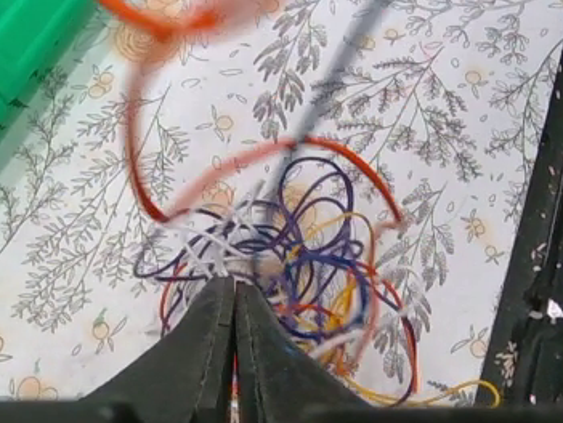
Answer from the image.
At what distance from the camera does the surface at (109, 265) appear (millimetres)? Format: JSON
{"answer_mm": 316}
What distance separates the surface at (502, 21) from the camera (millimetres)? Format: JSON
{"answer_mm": 395}
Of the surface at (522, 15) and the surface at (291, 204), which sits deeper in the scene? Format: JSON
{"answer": "surface at (522, 15)"}
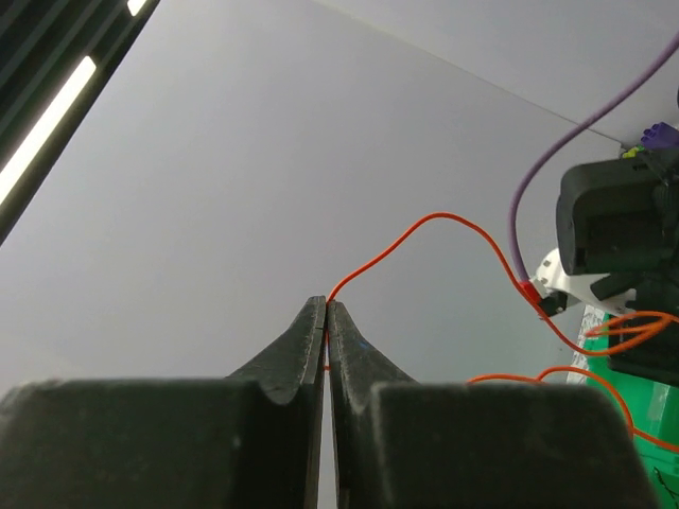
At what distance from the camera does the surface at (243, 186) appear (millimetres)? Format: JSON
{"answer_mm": 748}
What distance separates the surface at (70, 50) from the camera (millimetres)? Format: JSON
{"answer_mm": 2091}
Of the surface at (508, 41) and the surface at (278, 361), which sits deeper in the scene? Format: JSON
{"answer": "surface at (508, 41)"}
